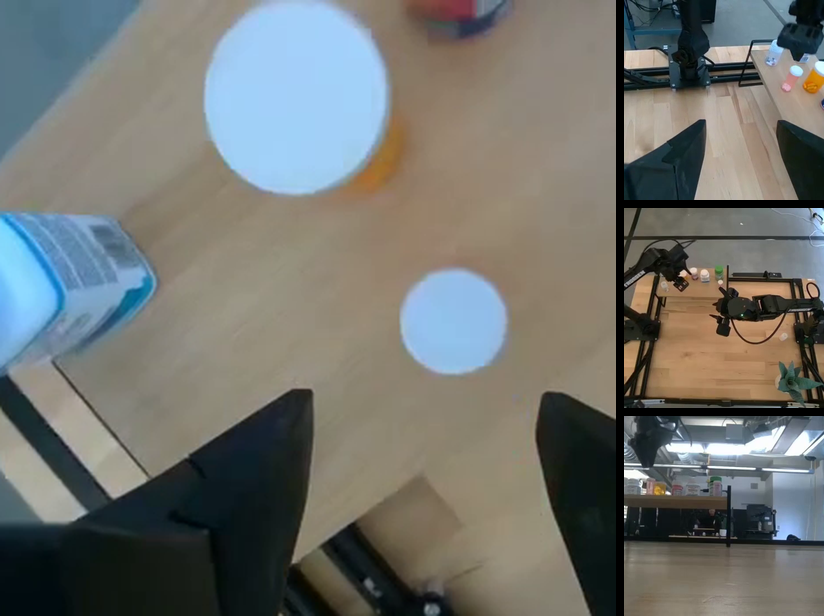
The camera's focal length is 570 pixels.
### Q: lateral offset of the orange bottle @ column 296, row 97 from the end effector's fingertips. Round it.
0.03 m left

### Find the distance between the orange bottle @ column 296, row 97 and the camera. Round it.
0.13 m

